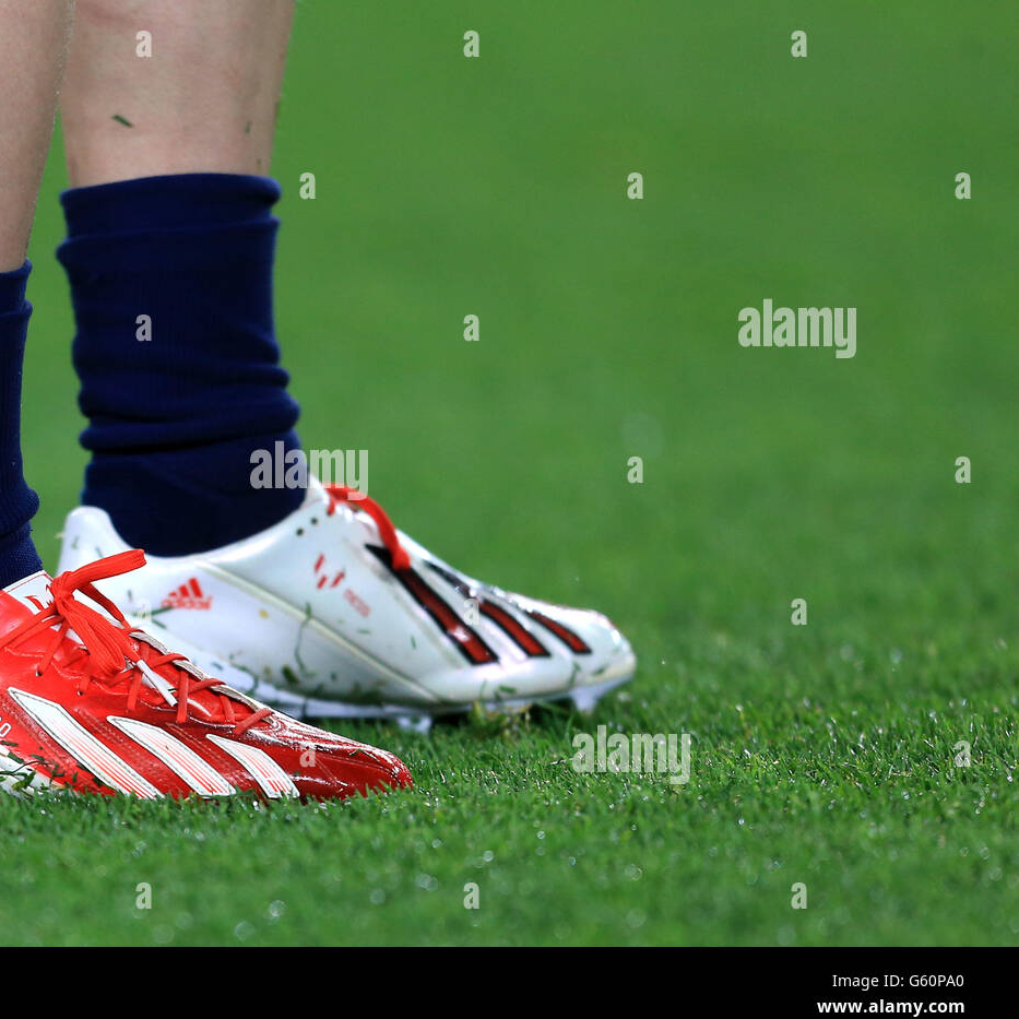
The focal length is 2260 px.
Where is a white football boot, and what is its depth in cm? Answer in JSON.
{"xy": [356, 619], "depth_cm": 110.5}
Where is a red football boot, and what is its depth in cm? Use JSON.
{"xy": [47, 709], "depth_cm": 92.4}
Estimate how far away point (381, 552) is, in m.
1.12
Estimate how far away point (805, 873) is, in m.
0.81
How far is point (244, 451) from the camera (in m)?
1.09
